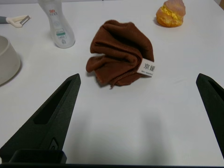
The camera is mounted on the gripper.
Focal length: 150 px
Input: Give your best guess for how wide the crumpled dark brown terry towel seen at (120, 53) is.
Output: roughly 11.5 cm
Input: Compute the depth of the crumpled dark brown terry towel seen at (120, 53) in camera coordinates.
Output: Approximately 24.9 cm.
